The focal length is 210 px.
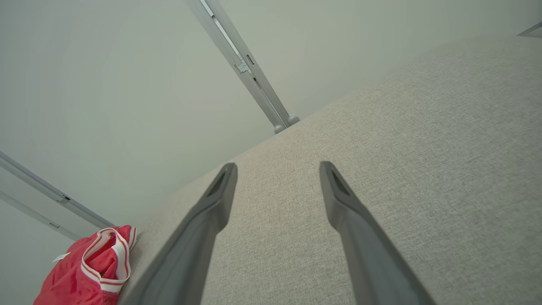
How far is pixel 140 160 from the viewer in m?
0.815

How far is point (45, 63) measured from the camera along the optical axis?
1.939 ft

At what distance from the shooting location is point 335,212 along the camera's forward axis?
0.086m

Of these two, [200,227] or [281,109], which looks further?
[281,109]

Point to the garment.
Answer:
[85,271]

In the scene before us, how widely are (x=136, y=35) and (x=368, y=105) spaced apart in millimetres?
650

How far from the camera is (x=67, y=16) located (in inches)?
21.19

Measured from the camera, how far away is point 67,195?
877mm

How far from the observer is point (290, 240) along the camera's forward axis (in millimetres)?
228

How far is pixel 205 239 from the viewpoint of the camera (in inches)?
2.85

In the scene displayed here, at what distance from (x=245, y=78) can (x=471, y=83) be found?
555 mm

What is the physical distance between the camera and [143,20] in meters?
0.565

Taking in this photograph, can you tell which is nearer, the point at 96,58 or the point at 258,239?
the point at 258,239

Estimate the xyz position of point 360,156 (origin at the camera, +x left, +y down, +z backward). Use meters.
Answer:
(-0.113, 0.006, -0.260)

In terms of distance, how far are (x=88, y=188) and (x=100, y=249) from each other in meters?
0.647

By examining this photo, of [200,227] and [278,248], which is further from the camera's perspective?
[278,248]

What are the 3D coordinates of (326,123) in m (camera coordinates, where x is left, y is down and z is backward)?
(-0.098, -0.049, -0.361)

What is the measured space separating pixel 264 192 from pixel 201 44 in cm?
52.0
